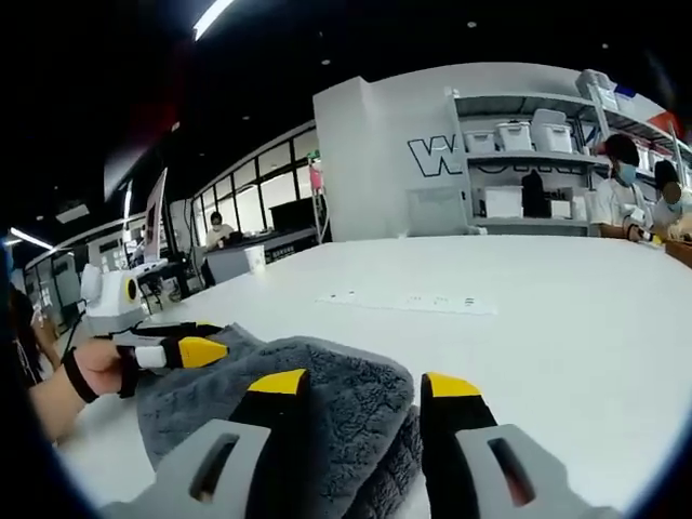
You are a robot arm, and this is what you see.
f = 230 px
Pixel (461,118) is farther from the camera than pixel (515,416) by 174 cm.
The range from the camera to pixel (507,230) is 203 cm.
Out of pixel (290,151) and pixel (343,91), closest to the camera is pixel (343,91).
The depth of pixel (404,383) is 11 cm.
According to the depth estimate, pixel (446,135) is 205 cm from the camera.
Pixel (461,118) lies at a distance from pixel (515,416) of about 263 cm.
